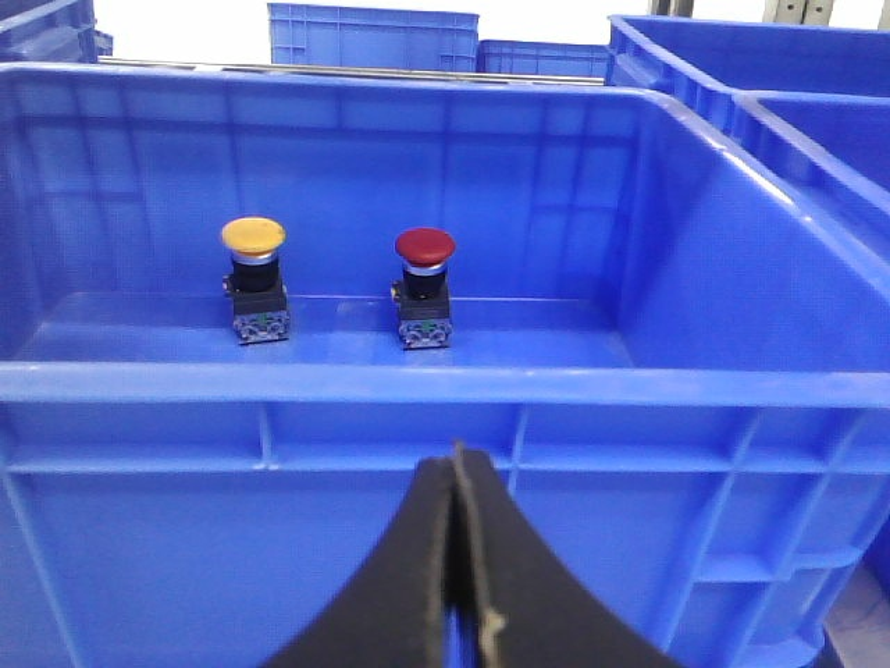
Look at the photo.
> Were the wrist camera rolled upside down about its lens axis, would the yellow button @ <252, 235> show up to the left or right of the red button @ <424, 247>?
Right.
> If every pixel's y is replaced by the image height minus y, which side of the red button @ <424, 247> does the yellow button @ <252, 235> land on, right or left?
Left.
